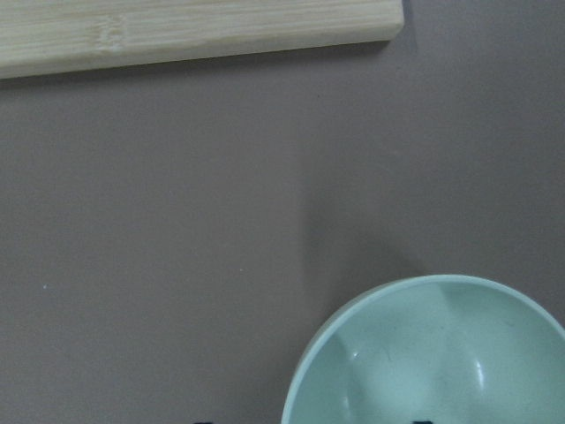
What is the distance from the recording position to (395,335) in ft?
0.721

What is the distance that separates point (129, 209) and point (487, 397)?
210 mm

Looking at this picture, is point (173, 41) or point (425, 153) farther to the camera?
point (425, 153)

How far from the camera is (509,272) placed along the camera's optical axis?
22.8 centimetres

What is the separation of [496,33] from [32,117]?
0.249 metres

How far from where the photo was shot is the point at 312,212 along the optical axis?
218 millimetres

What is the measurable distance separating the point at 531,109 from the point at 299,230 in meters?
0.146

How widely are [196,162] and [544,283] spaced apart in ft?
0.666

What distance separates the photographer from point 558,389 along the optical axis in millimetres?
184

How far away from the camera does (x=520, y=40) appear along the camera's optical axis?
0.743 feet

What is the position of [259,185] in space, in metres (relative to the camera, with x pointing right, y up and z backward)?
(-0.012, 0.015, -0.215)

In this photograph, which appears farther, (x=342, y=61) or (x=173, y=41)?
(x=342, y=61)

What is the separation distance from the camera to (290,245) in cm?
21.7

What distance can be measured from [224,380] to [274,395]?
0.028m

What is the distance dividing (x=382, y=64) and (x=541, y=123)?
0.315 feet

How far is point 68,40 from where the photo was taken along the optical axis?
0.190 meters

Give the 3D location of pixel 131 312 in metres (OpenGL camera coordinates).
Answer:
(-0.078, -0.050, -0.210)

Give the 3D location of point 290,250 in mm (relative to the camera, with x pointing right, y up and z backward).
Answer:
(4, -19, -217)

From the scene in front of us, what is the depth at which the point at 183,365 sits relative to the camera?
0.213 m

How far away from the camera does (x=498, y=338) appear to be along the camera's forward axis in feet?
0.662
